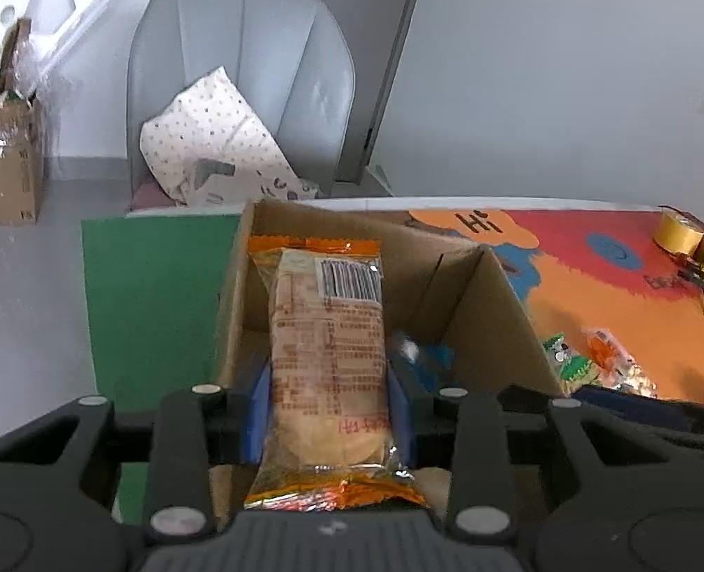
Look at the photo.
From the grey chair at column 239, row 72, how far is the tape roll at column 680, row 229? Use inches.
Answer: 34.3 inches
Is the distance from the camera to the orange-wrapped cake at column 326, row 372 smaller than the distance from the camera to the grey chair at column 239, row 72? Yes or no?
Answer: yes
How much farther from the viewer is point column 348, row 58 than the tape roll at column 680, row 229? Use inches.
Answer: 11.9 inches
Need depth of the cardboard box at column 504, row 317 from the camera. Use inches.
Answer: 11.4 inches
